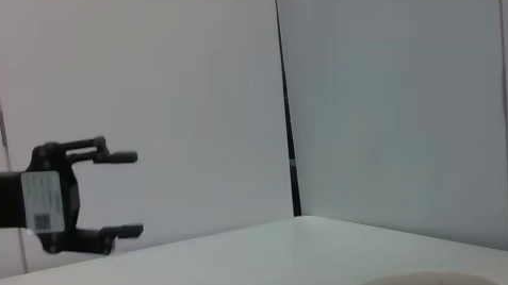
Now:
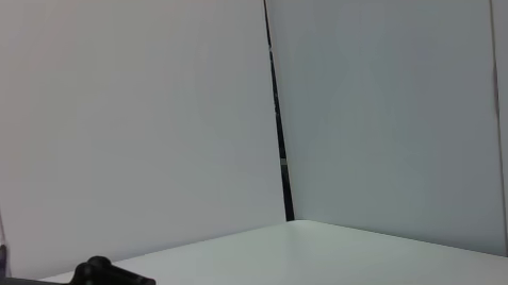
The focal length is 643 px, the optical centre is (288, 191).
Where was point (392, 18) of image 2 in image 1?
[403, 18]
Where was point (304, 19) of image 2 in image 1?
[315, 18]
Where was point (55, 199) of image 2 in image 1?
hidden
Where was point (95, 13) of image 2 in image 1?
[111, 9]
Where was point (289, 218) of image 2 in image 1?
[296, 214]
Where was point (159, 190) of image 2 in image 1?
[170, 184]
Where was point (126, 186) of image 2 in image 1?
[138, 179]
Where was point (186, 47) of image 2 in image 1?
[200, 44]
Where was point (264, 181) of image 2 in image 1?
[273, 177]
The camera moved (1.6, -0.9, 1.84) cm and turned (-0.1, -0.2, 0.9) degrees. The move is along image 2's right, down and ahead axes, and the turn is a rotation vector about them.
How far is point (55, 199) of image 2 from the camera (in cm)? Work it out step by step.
Match in image 1: hidden, so can't triangulate
Depth by eye ≈ 85.2 cm
